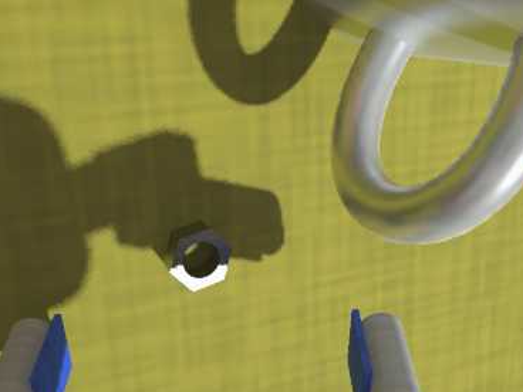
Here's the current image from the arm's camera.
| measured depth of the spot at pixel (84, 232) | 13.9 cm. |
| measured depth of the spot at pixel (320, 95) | 15.1 cm. |
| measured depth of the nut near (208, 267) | 14.8 cm. |
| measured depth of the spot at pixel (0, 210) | 13.1 cm. |
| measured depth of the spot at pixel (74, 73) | 13.0 cm. |
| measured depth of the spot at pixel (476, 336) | 19.1 cm. |
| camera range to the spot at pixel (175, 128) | 14.0 cm. |
